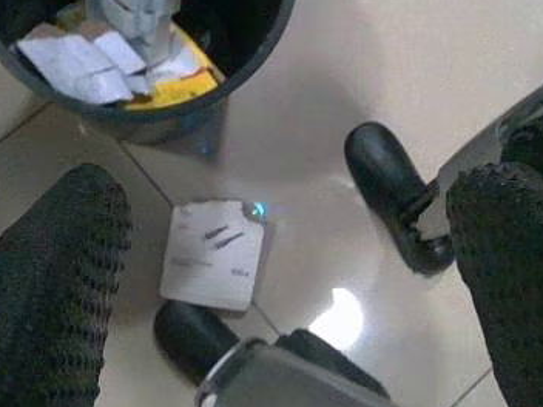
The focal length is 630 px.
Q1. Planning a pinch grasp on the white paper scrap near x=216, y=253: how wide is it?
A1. 0.104 metres

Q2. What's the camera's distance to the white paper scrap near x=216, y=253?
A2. 0.661 metres

